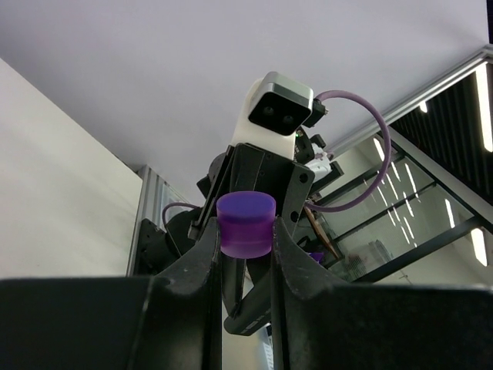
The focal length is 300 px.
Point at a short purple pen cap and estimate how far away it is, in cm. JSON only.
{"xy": [246, 223], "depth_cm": 12.3}
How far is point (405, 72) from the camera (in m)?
0.794
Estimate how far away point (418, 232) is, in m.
4.271
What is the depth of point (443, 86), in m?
0.815
